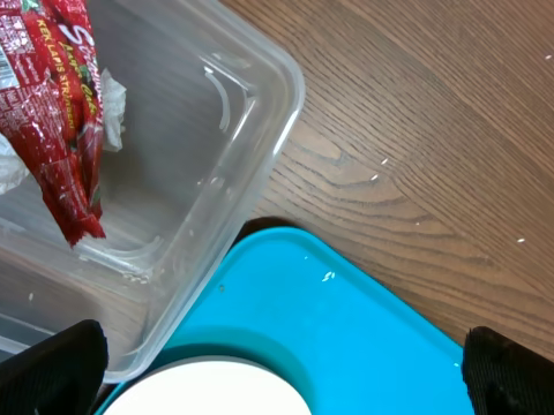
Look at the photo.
What's the distance to the point at column 375, row 378 from the camera position, in cm? Return JSON.
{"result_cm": 34.9}
What's the distance to the point at column 148, row 108 from the camera position, in cm? Return JSON.
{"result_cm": 25.8}
What's the distance to the point at column 187, row 310 from the camera position, in cm? Return JSON.
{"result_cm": 29.7}
What's the distance to the point at column 312, row 51 from the camera position, in cm? Return JSON.
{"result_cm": 26.9}
What's the distance to the point at column 448, row 178 from the camera position, in cm? Return JSON.
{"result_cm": 31.4}
What's the distance to the point at column 503, row 102 from the camera position, in cm? Return JSON.
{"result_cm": 30.5}
What depth would a depth sensor at the camera report for the point at column 456, row 37, in cm? Return JSON.
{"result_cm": 28.5}
